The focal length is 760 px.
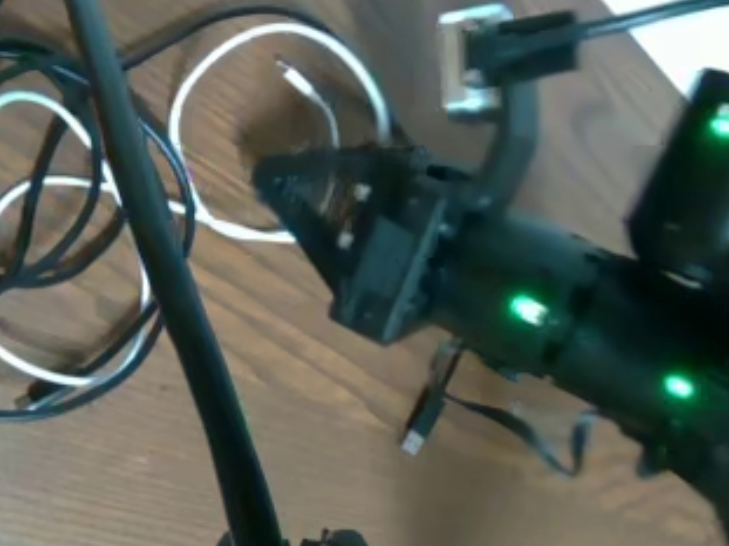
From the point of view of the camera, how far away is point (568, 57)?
29.8 centimetres

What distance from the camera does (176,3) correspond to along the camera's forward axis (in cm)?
35.2

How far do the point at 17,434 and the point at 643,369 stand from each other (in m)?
0.249

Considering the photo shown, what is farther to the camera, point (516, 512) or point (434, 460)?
point (516, 512)

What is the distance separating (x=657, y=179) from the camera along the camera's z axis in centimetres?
26.9

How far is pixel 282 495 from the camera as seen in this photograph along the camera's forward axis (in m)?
0.409

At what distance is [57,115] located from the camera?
1.035 ft

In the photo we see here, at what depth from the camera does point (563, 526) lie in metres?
0.596

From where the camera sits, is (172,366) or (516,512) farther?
(516,512)

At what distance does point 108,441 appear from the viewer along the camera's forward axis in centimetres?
33.9

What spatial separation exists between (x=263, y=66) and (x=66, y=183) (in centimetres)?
12.1

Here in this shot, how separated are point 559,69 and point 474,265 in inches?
3.19

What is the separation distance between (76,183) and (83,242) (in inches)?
1.01

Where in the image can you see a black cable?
(153, 284)

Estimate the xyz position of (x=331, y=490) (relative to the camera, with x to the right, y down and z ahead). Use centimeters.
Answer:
(-1.9, 12.5, 43.3)

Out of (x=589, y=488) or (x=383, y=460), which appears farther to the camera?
(x=589, y=488)

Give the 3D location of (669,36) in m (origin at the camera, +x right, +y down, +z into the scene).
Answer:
(0.231, -0.180, 0.612)

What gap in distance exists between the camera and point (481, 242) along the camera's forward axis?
11.70 inches
